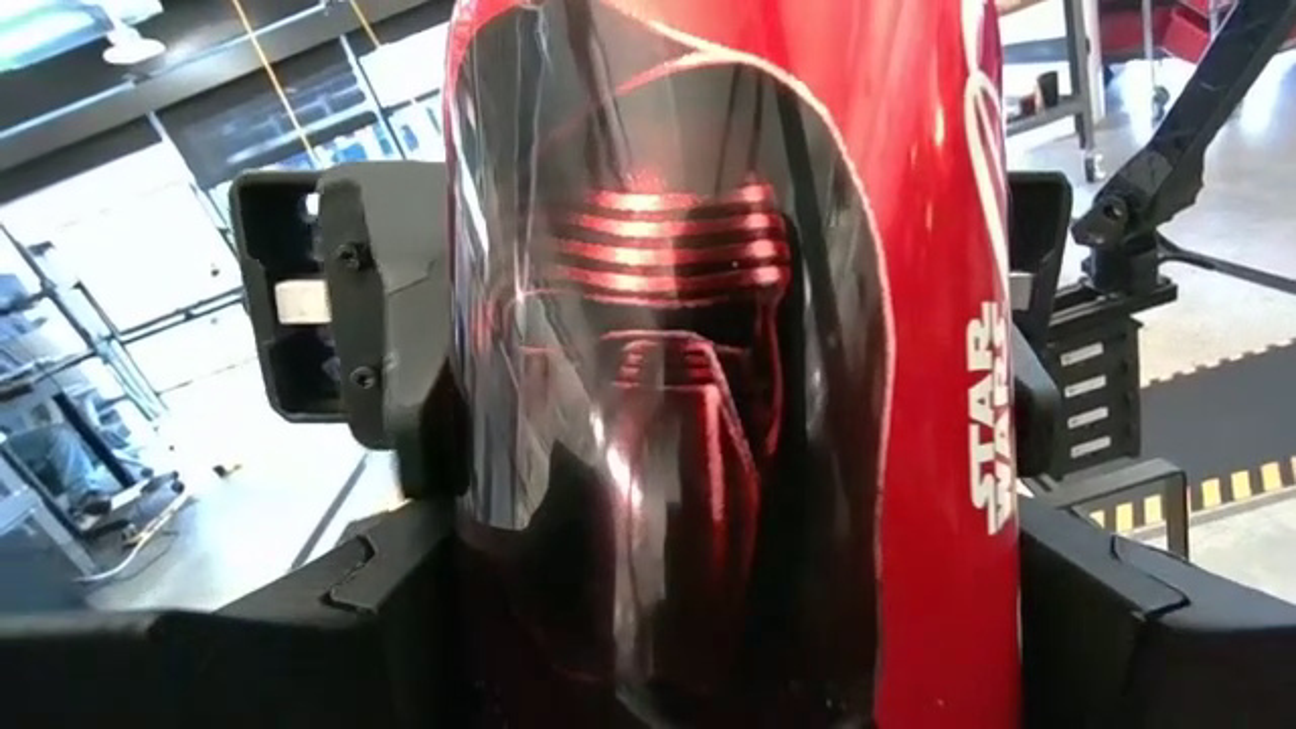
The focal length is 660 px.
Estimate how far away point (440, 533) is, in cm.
7.7
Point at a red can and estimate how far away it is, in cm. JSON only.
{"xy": [732, 205], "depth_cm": 6.5}
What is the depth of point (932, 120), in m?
0.067
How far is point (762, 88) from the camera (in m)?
0.065
